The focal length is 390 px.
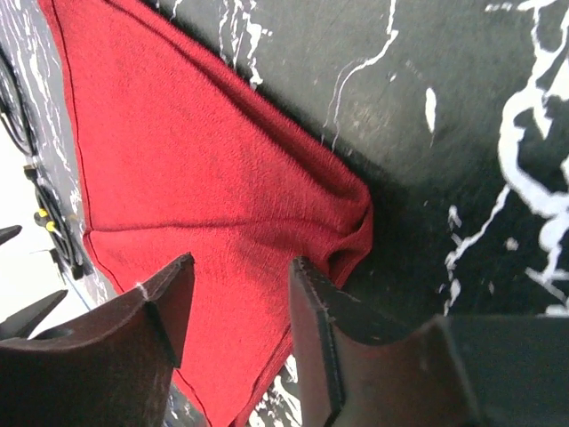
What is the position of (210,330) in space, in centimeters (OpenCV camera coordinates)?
(-4.6, 7.2, 23.5)

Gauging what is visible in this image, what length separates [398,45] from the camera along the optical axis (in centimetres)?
9.8

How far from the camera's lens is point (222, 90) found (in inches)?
5.86

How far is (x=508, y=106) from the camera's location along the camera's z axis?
3.38 inches

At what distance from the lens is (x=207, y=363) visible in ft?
0.84

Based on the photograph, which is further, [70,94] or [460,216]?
[70,94]

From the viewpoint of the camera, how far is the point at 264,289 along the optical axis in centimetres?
17.6

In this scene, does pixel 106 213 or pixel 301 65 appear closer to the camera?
pixel 301 65

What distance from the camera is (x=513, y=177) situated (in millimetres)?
90

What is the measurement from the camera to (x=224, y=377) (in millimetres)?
246

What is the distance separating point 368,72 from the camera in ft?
0.35

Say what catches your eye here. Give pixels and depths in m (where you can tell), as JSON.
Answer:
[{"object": "little", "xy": [347, 237], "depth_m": 0.127}, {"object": "coiled black cable", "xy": [6, 89]}]

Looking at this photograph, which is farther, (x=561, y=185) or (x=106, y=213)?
(x=106, y=213)

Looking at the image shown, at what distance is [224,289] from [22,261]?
2.133ft

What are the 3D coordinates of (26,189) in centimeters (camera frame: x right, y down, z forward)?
(-44.1, -4.2, 62.5)

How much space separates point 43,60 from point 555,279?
0.39 m

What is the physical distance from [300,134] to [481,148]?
0.181 ft

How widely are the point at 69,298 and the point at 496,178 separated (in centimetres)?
87.8
